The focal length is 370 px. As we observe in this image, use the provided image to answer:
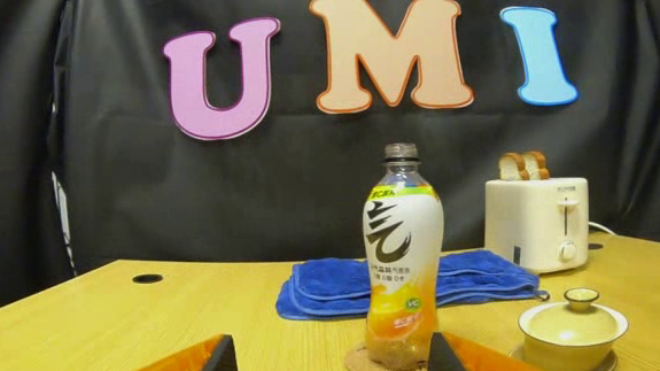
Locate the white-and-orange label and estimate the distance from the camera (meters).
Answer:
[401,267], 0.250 meters

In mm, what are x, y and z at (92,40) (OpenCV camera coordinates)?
(-558, -383, 669)

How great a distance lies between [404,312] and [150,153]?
2.233ft

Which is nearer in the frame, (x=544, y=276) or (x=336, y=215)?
(x=544, y=276)

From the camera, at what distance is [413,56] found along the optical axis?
2.466ft

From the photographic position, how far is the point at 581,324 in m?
0.200

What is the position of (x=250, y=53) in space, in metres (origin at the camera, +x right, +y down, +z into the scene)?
(-0.174, -0.328, 0.745)

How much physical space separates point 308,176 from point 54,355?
1.937ft

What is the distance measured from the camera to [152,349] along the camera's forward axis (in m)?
0.299

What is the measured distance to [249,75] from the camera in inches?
29.36

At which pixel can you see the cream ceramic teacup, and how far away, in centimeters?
[573,332], 19.6 centimeters

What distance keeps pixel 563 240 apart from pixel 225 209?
635 millimetres

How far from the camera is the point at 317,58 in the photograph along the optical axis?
2.433 ft

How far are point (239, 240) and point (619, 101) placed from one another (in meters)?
1.015

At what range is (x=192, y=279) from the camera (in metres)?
0.567

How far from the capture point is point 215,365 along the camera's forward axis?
11.7 centimetres

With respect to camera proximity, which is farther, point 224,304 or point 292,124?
point 292,124

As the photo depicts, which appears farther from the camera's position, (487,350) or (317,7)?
(317,7)

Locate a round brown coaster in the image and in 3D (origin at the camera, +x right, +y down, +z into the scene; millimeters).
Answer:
(369, 368), at (32, 172, 269)

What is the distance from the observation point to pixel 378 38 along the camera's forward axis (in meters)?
0.744
